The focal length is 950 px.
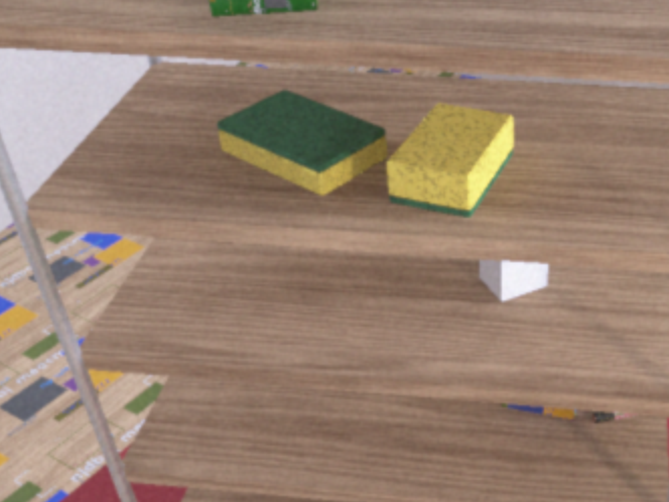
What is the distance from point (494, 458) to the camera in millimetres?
860

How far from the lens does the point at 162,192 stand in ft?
2.45

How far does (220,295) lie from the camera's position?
2.862 ft

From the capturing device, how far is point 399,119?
2.662 ft

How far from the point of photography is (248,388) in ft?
3.21

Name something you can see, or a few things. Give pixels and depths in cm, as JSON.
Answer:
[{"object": "sponge", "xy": [303, 140], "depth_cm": 74.2}]

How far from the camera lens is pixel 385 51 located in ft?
1.95

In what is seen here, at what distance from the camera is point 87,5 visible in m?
0.67

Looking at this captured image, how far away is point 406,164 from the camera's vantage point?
68.2cm
